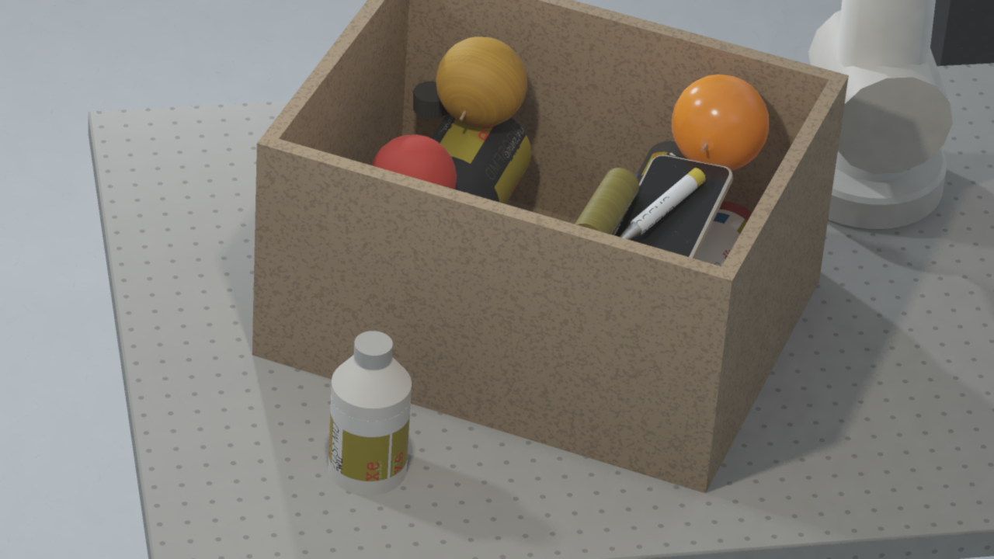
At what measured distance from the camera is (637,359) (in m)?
2.948

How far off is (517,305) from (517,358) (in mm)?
54

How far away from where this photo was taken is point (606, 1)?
15.878 feet

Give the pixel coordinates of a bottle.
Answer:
(370, 418)

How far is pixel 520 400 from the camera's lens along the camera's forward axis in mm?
3021

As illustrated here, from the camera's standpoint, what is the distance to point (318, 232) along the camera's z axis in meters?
2.998

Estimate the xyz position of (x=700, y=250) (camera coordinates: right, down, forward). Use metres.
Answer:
(0.168, -0.024, 3.080)

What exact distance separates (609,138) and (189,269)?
0.376 m

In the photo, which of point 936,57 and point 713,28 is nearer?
point 936,57

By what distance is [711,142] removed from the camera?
120.39 inches

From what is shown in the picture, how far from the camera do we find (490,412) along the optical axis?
304.1 cm

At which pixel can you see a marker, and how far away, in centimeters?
(664, 204), 303.3 centimeters

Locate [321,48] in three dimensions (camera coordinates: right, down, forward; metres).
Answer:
(-0.221, -0.292, 4.722)

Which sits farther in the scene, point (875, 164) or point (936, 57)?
point (936, 57)

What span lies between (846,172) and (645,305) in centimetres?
43.7

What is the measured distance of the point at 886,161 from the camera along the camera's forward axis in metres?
3.251

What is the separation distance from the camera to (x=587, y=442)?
302.0cm

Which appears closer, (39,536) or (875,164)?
(875,164)

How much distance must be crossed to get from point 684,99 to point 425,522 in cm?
41.6
